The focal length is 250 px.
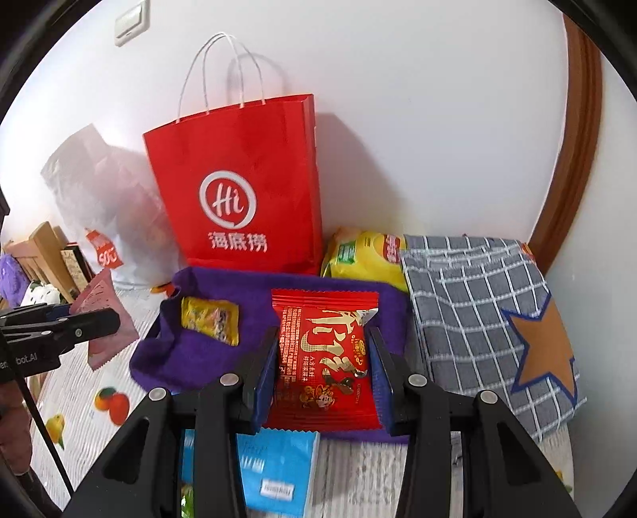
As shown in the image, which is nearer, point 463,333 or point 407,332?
point 463,333

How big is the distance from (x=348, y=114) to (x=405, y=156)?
11.0 centimetres

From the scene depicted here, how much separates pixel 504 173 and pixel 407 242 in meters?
0.229

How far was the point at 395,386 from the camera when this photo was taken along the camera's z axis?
0.236 ft

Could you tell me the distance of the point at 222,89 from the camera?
27.2 cm

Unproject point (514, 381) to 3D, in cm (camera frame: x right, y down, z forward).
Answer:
(24.3, 14.0, 21.7)

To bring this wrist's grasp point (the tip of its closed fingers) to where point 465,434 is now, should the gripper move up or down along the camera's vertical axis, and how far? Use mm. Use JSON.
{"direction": "down", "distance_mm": 19}

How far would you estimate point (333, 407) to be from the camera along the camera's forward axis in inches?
3.47

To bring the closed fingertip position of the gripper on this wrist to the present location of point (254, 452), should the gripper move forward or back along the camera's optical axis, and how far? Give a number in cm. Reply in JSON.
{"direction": "forward", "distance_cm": 2.7}

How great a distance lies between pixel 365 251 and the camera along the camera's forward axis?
372mm

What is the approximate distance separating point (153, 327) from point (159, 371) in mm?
65

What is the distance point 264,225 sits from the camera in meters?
0.306

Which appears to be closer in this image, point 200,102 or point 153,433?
point 153,433

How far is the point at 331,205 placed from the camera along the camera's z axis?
1.324 feet

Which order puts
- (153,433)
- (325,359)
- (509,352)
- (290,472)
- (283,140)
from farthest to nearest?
(509,352) > (283,140) > (290,472) > (325,359) > (153,433)

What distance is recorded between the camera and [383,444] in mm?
206

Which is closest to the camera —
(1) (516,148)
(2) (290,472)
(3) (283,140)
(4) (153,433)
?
(4) (153,433)

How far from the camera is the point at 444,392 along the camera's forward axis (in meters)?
0.066

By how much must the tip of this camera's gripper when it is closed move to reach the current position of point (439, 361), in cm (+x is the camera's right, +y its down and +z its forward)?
(12.1, 5.9, 9.7)

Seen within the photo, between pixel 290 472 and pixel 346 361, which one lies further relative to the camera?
pixel 290 472

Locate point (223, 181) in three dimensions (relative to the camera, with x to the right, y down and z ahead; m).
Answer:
(-0.122, -0.110, 0.268)

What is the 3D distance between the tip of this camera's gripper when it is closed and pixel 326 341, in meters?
0.025

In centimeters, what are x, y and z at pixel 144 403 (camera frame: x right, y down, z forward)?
(-5.7, 4.2, 5.4)

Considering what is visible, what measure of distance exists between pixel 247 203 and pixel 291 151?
90 millimetres

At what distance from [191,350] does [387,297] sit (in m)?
0.280

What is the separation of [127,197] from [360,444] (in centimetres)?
46.7

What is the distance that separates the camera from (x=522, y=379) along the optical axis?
21.7cm
